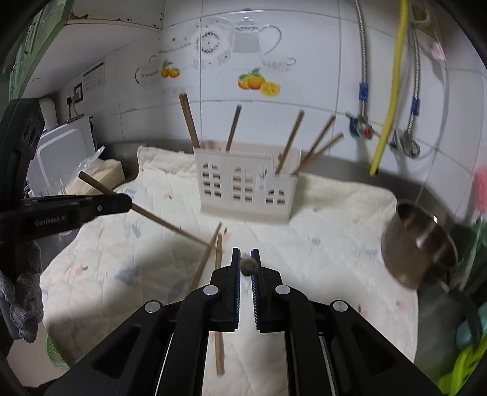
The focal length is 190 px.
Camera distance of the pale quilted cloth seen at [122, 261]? Close to 27.6 cm.
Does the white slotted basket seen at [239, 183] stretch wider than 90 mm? yes
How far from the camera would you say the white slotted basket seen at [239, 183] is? It's roughly 33.8 cm from the lens.
